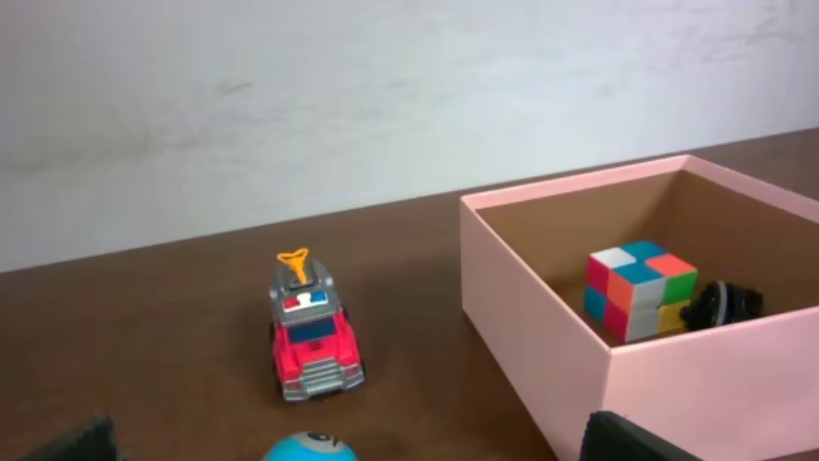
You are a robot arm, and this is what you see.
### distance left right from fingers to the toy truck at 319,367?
It's 2.4 centimeters to the left.

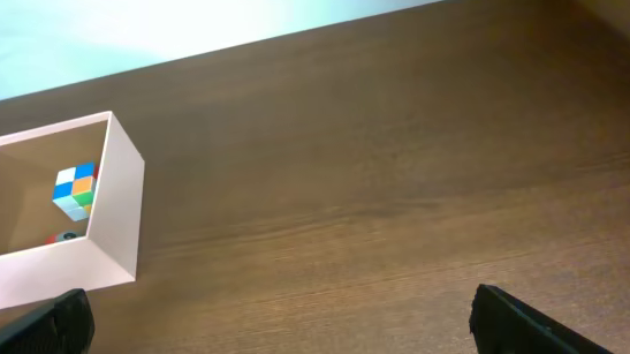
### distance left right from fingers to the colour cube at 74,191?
It's 24.8 centimeters to the left.

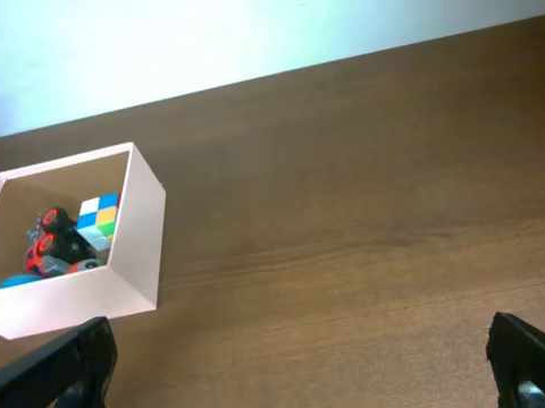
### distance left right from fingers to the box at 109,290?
It's 19.2 centimeters to the left.

